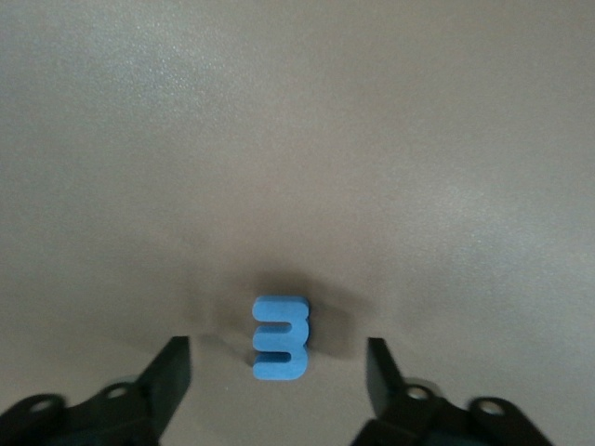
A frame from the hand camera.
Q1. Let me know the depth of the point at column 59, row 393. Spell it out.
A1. Seventeen centimetres.

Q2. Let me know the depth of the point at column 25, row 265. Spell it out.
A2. Sixteen centimetres.

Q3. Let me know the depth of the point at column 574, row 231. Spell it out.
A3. Sixteen centimetres.

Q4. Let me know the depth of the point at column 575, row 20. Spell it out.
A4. Fourteen centimetres.

